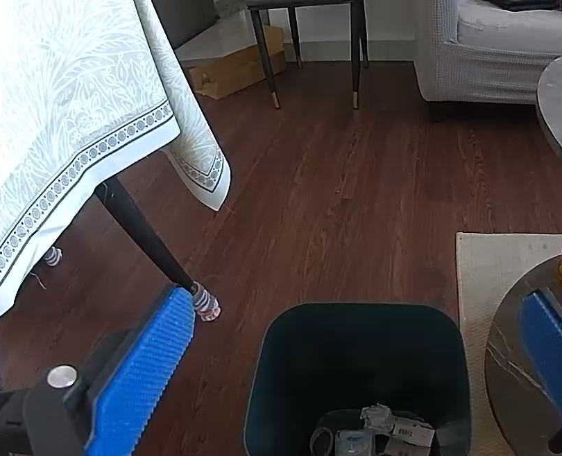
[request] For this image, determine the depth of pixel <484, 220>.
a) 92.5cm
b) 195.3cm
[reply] a)
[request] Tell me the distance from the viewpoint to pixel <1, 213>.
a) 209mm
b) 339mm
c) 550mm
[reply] b)
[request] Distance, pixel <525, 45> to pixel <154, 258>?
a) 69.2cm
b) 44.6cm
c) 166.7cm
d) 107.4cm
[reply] d)
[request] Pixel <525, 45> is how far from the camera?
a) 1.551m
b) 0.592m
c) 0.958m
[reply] c)
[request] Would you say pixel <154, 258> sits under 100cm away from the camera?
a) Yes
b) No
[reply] a)
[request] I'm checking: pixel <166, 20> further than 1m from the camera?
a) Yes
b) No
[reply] a)
